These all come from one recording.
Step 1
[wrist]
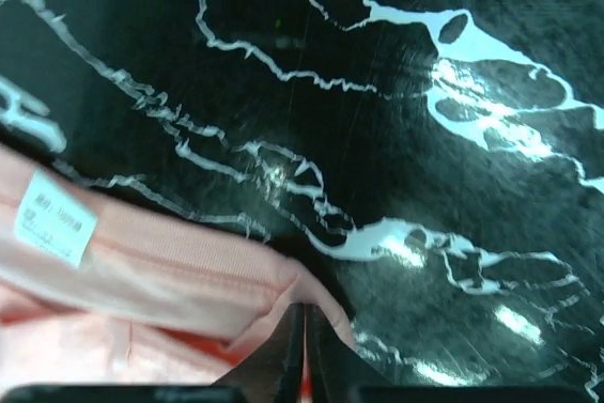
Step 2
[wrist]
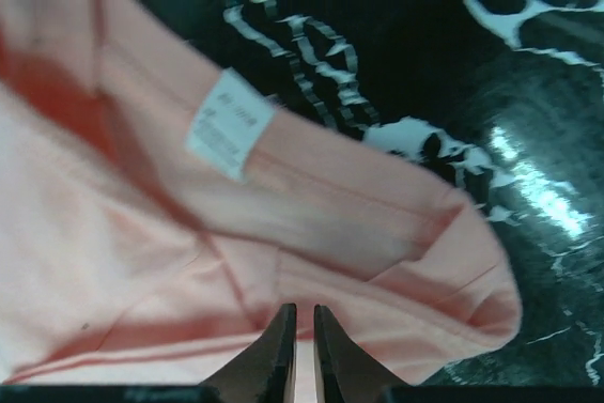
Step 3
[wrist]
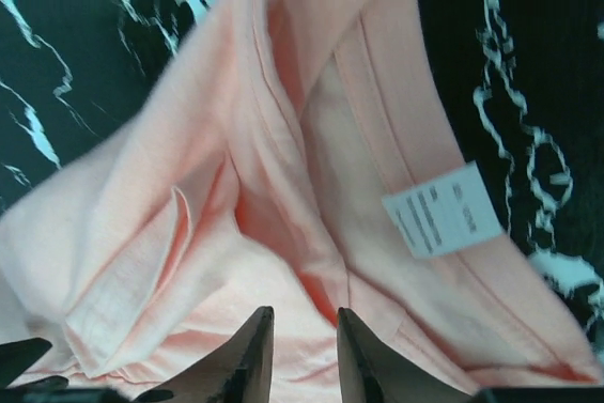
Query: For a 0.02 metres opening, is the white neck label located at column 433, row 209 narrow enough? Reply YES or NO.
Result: NO
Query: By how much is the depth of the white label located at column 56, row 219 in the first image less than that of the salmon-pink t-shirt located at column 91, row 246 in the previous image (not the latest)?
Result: 0.036 metres
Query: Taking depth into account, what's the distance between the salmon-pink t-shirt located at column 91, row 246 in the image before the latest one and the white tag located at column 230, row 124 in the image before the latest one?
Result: 0.077 metres
